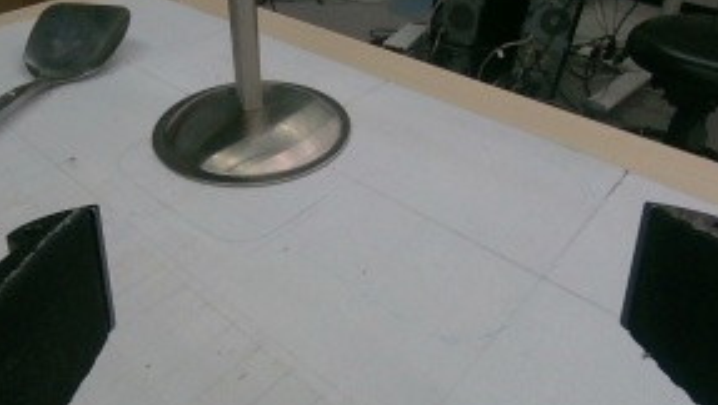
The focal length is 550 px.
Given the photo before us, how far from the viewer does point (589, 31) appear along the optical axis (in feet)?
6.92

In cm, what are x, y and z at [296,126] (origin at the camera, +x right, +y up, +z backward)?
(-4.7, 5.6, -39.8)

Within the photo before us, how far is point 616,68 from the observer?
1.85 metres

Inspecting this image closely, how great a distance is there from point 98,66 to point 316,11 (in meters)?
1.97

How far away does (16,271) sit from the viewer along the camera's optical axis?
62mm

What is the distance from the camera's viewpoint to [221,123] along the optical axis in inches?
15.60

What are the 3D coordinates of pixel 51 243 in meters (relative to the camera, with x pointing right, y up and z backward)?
(-0.041, -0.006, -0.069)

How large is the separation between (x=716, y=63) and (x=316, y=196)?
0.96m

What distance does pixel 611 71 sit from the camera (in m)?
1.85

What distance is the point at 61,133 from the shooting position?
0.39m

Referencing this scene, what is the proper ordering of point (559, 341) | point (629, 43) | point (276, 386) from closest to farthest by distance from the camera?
1. point (276, 386)
2. point (559, 341)
3. point (629, 43)

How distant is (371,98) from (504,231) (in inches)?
6.94

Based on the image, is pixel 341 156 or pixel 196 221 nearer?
pixel 196 221

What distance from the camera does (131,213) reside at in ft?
1.07

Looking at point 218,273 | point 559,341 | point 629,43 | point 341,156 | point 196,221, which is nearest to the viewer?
point 559,341

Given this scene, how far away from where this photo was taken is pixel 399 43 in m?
1.82

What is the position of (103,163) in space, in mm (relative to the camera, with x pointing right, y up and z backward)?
(-179, 27, -365)

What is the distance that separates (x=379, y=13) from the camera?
229.2cm

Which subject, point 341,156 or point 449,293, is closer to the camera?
point 449,293

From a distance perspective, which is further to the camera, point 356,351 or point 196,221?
point 196,221

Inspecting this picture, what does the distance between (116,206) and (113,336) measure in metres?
0.10

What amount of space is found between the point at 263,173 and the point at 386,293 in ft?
0.41

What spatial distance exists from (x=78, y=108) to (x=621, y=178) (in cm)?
40.9
